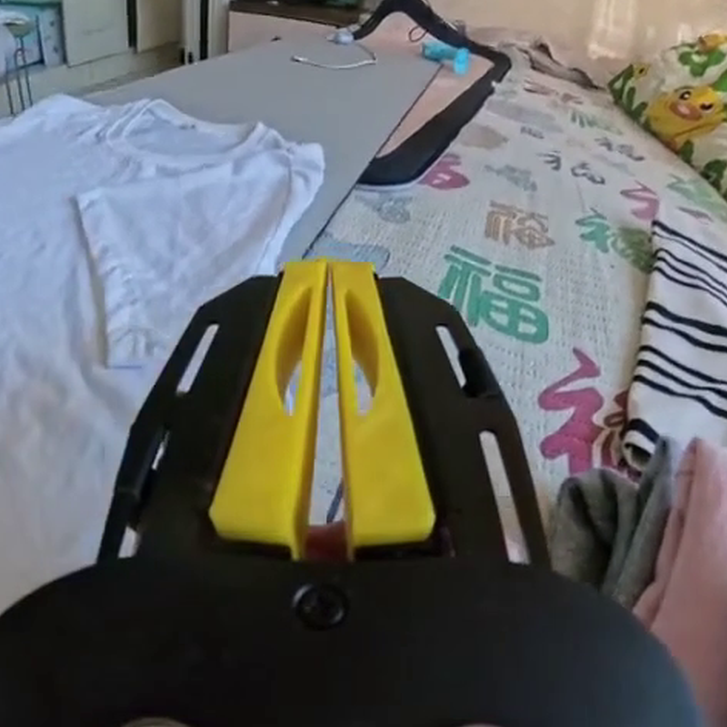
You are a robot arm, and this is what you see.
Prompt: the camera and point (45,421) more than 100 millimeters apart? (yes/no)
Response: Yes.

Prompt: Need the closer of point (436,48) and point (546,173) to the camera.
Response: point (546,173)

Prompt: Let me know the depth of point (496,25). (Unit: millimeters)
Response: 1400

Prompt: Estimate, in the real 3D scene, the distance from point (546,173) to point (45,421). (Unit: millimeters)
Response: 618

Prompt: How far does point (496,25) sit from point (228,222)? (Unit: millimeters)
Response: 1796

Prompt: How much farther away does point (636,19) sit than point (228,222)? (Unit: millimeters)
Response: 864

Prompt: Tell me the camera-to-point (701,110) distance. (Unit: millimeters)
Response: 725

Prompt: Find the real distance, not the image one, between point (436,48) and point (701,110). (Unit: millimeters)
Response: 735

